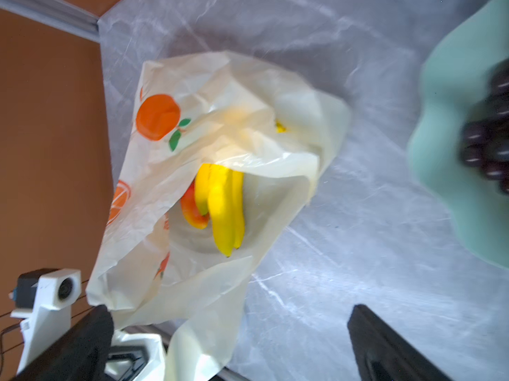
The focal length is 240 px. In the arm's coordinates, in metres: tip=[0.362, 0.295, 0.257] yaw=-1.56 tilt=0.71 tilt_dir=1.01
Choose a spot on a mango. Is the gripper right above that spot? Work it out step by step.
Mango: pixel (194, 212)
Spot straight below the gripper: (350, 212)
Error right in the picture ≈ -0.225 m
Error up in the picture ≈ -0.023 m
Picture right, in the arm's axes = (cos(yaw), sin(yaw)) = (cos(-1.56), sin(-1.56)) = (0.011, -1.000)
Picture up, in the arm's axes = (-sin(yaw), cos(yaw)) = (1.000, 0.011)
Move = error right · picture right + error up · picture up = -0.225 · (0.011, -1.000) + (-0.023) · (1.000, 0.011) = (-0.025, 0.225) m
Target = tip + move = (0.362, 0.295) + (-0.025, 0.225) = (0.337, 0.520) m
Length of the move = √((-0.025)² + 0.225²) = 0.226 m
Lined up (within 0.02 m)? 0.226 ≥ 0.02, so no
